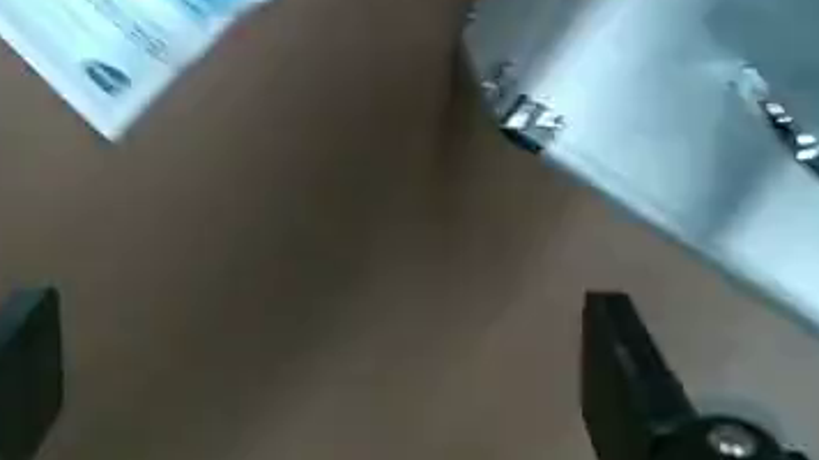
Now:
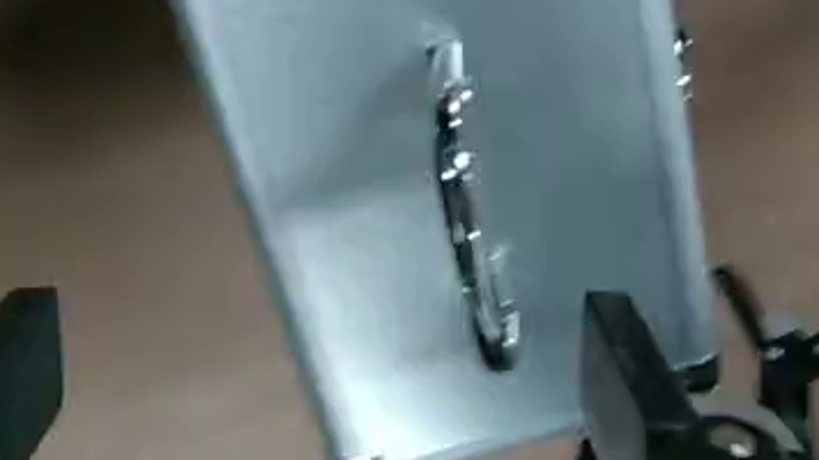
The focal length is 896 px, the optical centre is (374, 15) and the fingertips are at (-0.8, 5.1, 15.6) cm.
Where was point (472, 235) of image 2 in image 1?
out of view
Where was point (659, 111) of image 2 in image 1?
out of view
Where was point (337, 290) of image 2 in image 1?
[786, 260]
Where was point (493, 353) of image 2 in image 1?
out of view
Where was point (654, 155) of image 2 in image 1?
out of view
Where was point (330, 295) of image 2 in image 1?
[786, 262]
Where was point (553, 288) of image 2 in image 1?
out of view
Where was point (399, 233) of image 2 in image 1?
[799, 199]
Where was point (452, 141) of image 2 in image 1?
[791, 132]
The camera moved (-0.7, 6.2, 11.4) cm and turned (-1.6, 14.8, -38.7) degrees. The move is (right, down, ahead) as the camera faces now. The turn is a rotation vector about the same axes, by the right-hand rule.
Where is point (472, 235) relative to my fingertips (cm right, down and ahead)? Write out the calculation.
In image 1: out of view, so can't triangulate
Depth ≈ 28.8 cm
Right of the camera = (x - centre x) · depth / focal length = (472 - 374) · 28.8 / 896 = 3.1 cm
Down from the camera = (y - centre y) · depth / focal length = (235 - 15) · 28.8 / 896 = 7.1 cm
Offset = (right, down, depth) - fingertips = (3.1, 7.1, 28.8) - (-0.8, 5.1, 15.6) = (3.9, 2.0, 13.2) cm
Would closing now pinch that exact spot? no
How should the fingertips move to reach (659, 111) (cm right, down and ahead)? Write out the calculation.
In image 1: out of view, so can't triangulate
Depth ≈ 30.0 cm
Right of the camera = (x - centre x) · depth / focal length = (659 - 374) · 30.0 / 896 = 9.5 cm
Down from the camera = (y - centre y) · depth / focal length = (111 - 15) · 30.0 / 896 = 3.2 cm
Offset = (right, down, depth) - fingertips = (9.5, 3.2, 30.0) - (-0.8, 5.1, 15.6) = (10.3, -1.9, 14.4) cm
Would closing now pinch that exact spot? no
